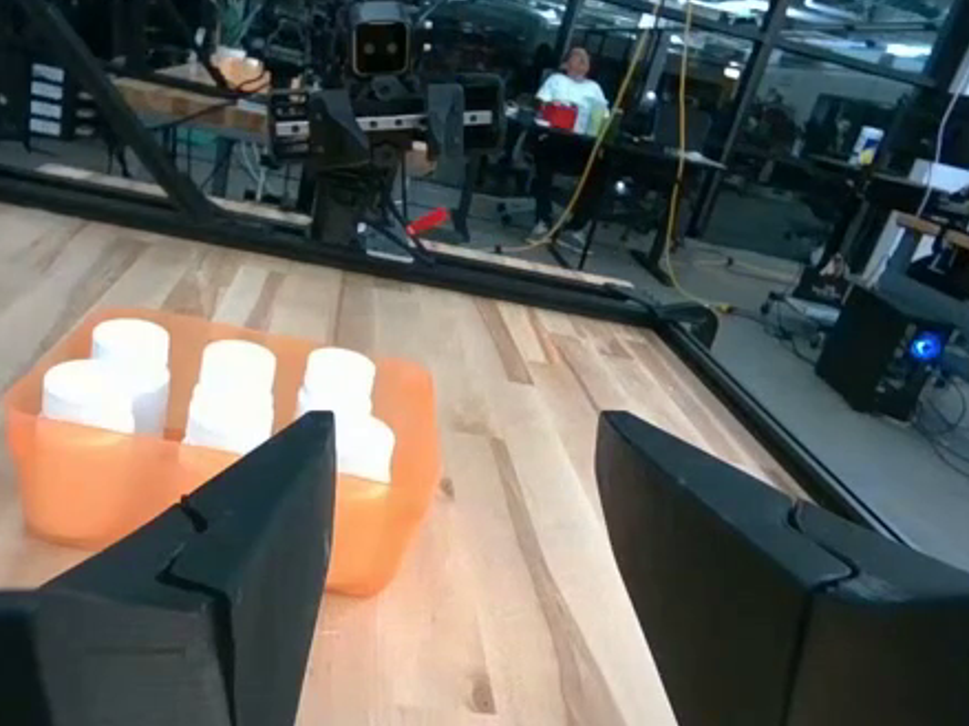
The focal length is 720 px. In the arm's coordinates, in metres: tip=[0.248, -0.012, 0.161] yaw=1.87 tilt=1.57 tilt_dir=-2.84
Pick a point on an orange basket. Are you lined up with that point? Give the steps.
Orange basket: at (102, 477)
Where the gripper would land if lowered straight down: below the image
Offset right in the image: about -0.118 m
Offset up in the image: about 0.158 m
Image right, in the arm's axes = (cos(yaw), sin(yaw)) = (cos(1.87), sin(1.87)) = (-0.295, 0.956)
Image up, in the arm's axes = (-sin(yaw), cos(yaw)) = (-0.956, -0.295)
Move = offset right * image right + offset up * image up = -0.118 * (-0.295, 0.956) + 0.158 * (-0.956, -0.295) = (-0.116, -0.159) m
Goal = tip + move = (0.248, -0.012) + (-0.116, -0.159) = (0.132, -0.171) m
Distance to move = sqrt((-0.116)^2 + (-0.159)^2) = 0.197 m
Lined up (within 0.02 m)? 0.197 >= 0.02, so no
